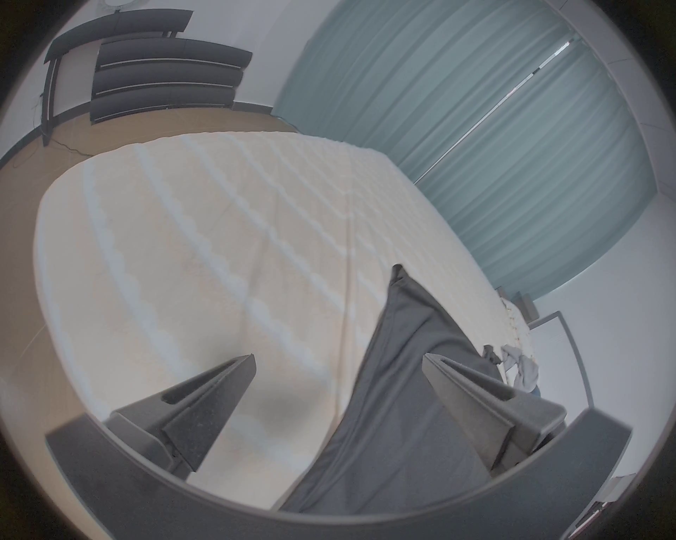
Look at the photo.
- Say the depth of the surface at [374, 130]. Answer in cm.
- Approximately 127.5cm.
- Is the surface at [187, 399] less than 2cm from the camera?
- No.
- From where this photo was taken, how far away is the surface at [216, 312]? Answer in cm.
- I'd estimate 13.6cm.
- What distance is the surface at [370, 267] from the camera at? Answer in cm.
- Roughly 29.8cm.
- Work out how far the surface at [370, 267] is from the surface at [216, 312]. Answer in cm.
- Around 22.9cm.
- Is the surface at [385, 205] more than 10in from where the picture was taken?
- Yes.
